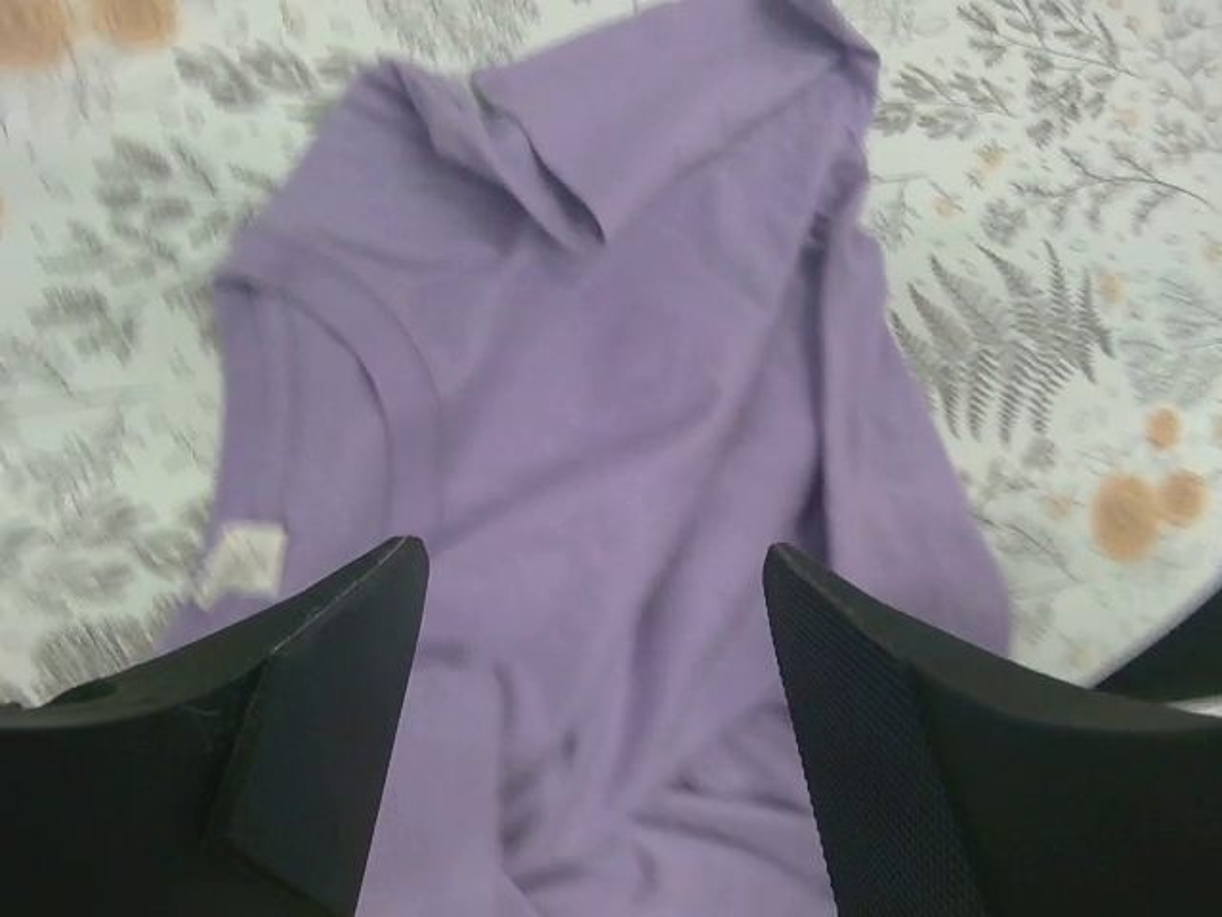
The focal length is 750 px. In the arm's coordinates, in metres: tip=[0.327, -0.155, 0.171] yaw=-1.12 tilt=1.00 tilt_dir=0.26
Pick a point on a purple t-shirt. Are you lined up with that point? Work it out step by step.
Purple t-shirt: pixel (554, 316)
Going straight down, the gripper lands at: (486, 546)
Error right in the picture ≈ 0.026 m
Error up in the picture ≈ 0.095 m
Picture right, in the arm's axes = (cos(yaw), sin(yaw)) = (cos(-1.12), sin(-1.12)) = (0.436, -0.900)
Picture up, in the arm's axes = (-sin(yaw), cos(yaw)) = (0.900, 0.436)
Move = error right × picture right + error up × picture up = 0.026 × (0.436, -0.900) + 0.095 × (0.900, 0.436) = (0.097, 0.018) m
New position = tip + move = (0.327, -0.155) + (0.097, 0.018) = (0.424, -0.137) m
Distance to move = √(0.097² + 0.018²) = 0.099 m
Lined up (within 0.02 m)? 0.099 ≥ 0.02, so no
